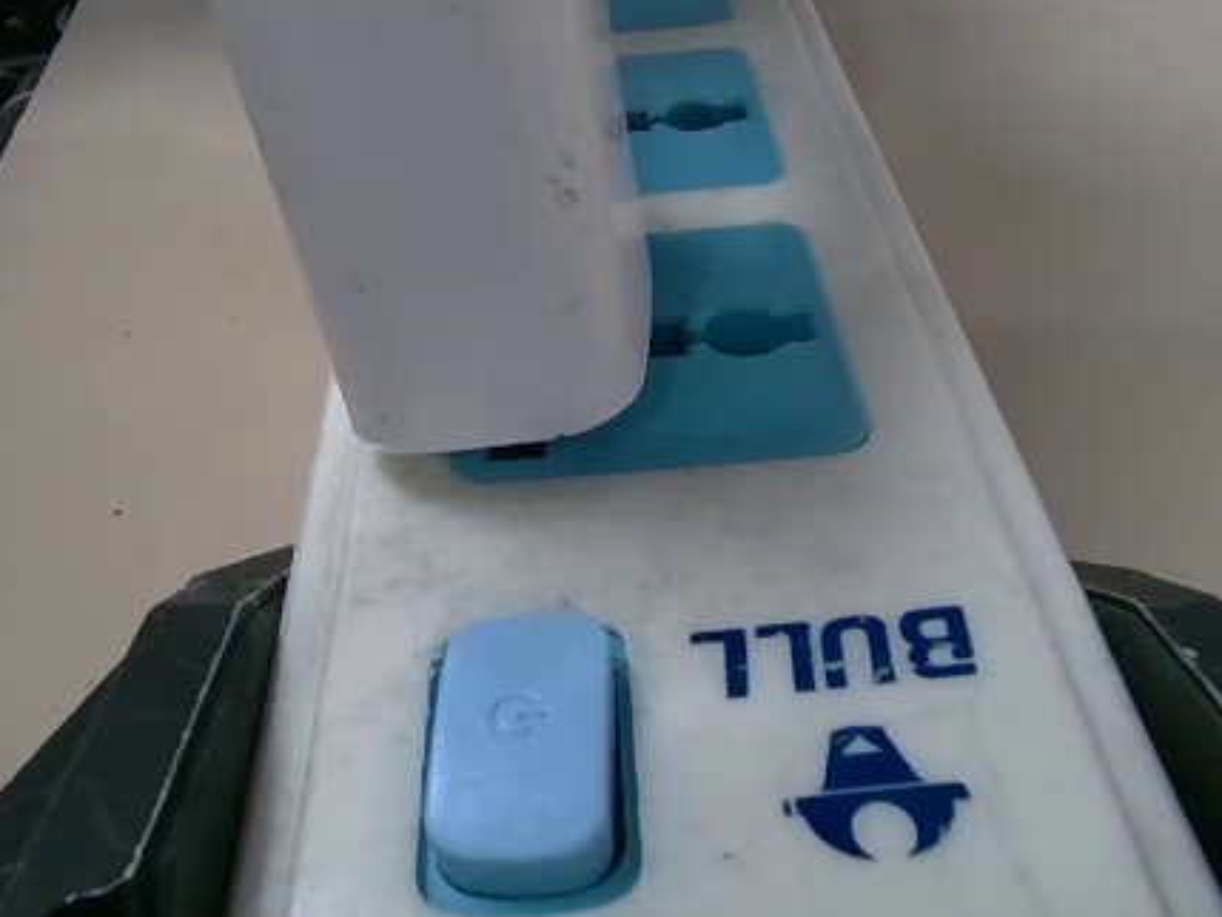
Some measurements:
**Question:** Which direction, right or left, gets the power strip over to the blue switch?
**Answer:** left

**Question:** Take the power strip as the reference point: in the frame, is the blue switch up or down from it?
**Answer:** down

